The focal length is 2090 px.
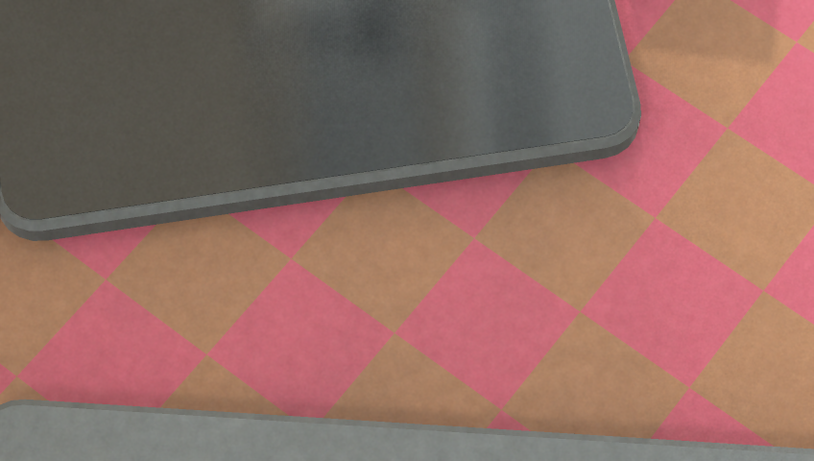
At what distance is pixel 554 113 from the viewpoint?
46.1 cm

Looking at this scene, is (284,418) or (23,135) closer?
(284,418)

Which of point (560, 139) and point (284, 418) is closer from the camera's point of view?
point (284, 418)

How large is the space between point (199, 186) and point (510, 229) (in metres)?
0.068

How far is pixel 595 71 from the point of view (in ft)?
1.528

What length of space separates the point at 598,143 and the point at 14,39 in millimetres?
132

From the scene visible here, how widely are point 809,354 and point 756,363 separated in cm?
1.2

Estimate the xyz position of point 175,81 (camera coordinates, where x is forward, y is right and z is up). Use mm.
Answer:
(464, -51, 33)

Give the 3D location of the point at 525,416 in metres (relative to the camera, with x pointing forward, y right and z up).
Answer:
(0.439, 0.025, -0.039)

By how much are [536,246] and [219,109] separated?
0.076 metres

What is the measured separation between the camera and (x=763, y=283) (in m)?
0.453

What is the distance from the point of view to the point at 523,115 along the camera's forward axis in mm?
461

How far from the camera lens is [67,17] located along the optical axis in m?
0.470

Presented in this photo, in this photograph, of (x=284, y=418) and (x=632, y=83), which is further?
(x=632, y=83)

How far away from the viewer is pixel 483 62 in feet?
1.530

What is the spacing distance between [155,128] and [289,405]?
0.069 meters

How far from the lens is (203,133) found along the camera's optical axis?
0.458 m

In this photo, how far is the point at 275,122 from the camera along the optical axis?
45.9 cm

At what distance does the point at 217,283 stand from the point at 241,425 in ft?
0.130

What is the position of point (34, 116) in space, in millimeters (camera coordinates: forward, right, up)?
(459, -82, 25)

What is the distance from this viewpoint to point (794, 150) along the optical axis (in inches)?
18.39
